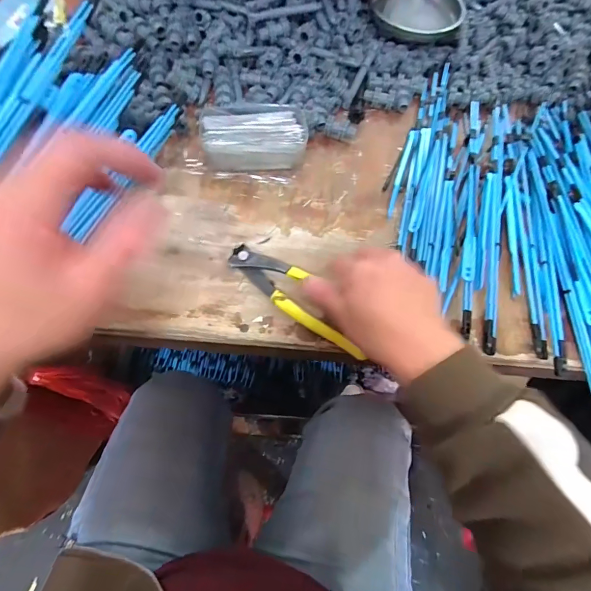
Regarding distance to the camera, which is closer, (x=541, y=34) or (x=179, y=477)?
(x=179, y=477)

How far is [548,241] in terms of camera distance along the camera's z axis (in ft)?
1.34

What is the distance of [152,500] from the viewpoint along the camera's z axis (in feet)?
1.52

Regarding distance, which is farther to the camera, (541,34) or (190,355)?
(190,355)

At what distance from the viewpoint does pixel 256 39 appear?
1.681 ft

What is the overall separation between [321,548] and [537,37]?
0.72 meters

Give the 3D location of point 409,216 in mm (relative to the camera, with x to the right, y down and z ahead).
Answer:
(129, -89, 425)

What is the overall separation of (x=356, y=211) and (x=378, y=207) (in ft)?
0.09

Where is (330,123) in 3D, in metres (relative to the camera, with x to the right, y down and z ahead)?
(0.043, -0.215, 0.469)

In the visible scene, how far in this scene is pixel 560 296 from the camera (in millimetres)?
387

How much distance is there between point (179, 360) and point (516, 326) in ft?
2.65

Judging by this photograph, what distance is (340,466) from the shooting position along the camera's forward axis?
1.450 ft

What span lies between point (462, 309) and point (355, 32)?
42.2cm

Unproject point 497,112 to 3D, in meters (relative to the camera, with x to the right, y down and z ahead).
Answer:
(0.257, -0.233, 0.479)

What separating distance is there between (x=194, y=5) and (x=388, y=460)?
0.63 m

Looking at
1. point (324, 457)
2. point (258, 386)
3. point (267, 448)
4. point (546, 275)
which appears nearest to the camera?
point (546, 275)

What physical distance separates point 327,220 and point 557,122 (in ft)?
1.06

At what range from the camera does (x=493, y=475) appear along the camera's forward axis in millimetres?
225

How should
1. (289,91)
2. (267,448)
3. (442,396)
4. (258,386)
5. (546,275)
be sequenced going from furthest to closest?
1. (267,448)
2. (258,386)
3. (289,91)
4. (546,275)
5. (442,396)

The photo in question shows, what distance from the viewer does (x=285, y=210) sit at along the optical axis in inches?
16.91

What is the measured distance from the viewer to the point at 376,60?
1.699 feet

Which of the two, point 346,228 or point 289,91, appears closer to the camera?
point 346,228

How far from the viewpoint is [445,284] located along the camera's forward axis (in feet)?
1.25
